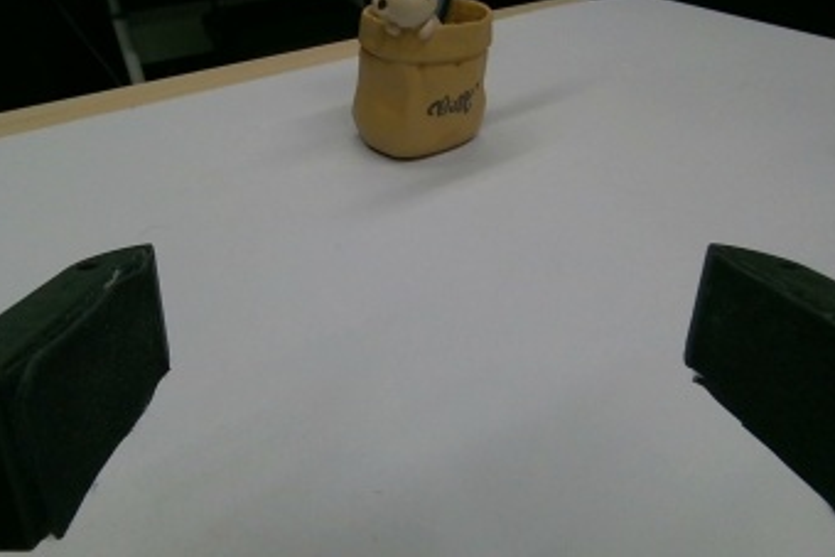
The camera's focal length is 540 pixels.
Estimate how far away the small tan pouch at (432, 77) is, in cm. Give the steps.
Real size ≈ 7.3 cm
Edge pixels: (358, 73), (481, 81)
Apparent size = √((481 - 358)² + (81 - 73)²) = 123 px
Distance = focal length · real size / apparent size = 540 · 7.3 / 123 = 32.0 cm
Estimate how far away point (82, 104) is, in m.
0.446
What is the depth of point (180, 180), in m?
0.310
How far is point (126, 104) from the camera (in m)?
0.443
